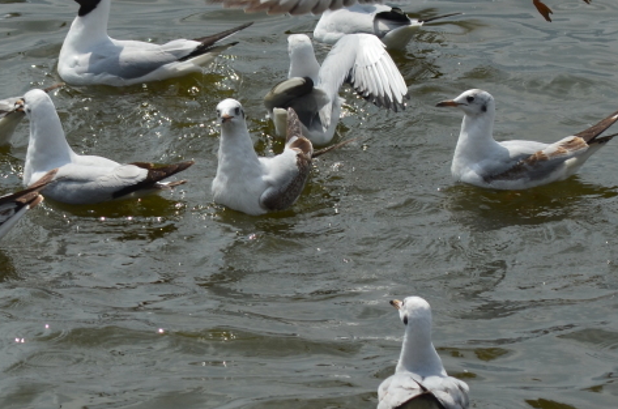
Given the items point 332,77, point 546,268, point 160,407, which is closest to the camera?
point 160,407

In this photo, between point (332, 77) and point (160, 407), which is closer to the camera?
point (160, 407)

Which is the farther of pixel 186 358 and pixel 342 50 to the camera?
pixel 342 50

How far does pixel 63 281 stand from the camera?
9.35 m

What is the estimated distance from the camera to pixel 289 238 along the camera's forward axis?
9968mm

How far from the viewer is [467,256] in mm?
9742

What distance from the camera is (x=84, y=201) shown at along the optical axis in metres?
10.2

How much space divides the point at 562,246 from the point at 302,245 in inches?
61.5

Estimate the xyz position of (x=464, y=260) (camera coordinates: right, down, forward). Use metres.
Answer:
(0.92, 0.33, 9.68)

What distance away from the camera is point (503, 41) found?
1320 centimetres

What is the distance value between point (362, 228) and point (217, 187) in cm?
100

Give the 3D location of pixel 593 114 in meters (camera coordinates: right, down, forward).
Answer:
(2.04, -0.65, 11.71)

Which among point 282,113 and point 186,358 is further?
point 282,113

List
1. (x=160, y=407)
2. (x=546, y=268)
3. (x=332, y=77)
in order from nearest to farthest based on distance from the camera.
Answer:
(x=160, y=407)
(x=546, y=268)
(x=332, y=77)

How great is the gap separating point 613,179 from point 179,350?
3616mm

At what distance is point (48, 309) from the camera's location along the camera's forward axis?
8.96m

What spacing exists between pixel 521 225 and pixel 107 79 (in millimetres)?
3428

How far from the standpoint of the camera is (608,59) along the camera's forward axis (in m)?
12.7

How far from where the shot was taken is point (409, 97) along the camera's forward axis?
12060 millimetres

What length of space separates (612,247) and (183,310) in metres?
2.66

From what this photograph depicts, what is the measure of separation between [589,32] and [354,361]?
19.1ft

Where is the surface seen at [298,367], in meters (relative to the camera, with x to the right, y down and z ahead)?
(-0.05, 0.84, 8.38)

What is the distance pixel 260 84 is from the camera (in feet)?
40.2
